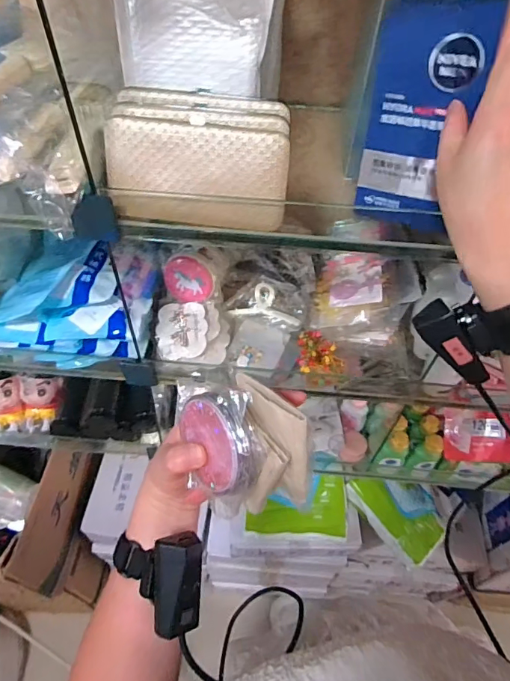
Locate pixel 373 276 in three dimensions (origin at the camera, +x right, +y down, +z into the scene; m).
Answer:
(0.155, -0.084, 0.597)

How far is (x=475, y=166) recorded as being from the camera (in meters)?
0.299

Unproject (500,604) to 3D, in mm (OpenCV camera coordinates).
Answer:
(599, 643, 1112)

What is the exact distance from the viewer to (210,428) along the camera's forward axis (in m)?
0.310

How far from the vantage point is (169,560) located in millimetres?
337

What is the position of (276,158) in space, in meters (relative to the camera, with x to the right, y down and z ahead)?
(0.017, -0.148, 0.371)

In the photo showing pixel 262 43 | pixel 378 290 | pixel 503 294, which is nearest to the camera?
pixel 503 294

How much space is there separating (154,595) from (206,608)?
91.2cm

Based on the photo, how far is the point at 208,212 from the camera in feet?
1.296

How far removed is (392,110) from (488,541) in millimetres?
1009

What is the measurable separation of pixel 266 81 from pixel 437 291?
0.303 m

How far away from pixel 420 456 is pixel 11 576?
74.5cm

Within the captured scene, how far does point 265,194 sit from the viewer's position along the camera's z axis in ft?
1.256

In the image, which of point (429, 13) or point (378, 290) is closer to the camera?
point (429, 13)

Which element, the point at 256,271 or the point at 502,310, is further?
the point at 256,271

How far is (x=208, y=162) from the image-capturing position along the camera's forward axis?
378mm

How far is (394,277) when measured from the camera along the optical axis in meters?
0.595

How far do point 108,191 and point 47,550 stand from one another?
84.4 centimetres

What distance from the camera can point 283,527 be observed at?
900 millimetres

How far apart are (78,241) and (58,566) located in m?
0.748

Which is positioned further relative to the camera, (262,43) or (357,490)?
(357,490)

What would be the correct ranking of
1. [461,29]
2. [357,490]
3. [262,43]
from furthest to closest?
1. [357,490]
2. [262,43]
3. [461,29]

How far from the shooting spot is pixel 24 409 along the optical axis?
0.804 metres
